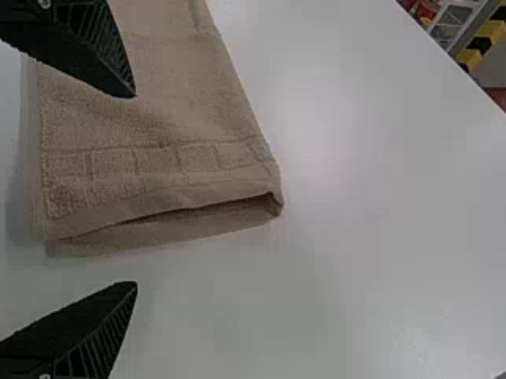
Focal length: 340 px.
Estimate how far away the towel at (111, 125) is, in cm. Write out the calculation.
Real span: about 16.7 cm
Edge pixels: (35, 136), (249, 106)
Span in pixels = sqrt((249 - 35)^2 + (136 - 106)^2) = 216 px
Distance from the camera = focal length * real span / span in pixels = 340 * 16.7 / 216 = 26.3 cm
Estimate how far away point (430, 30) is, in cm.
157.6
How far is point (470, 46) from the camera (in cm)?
209.5
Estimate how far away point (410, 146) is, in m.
0.371
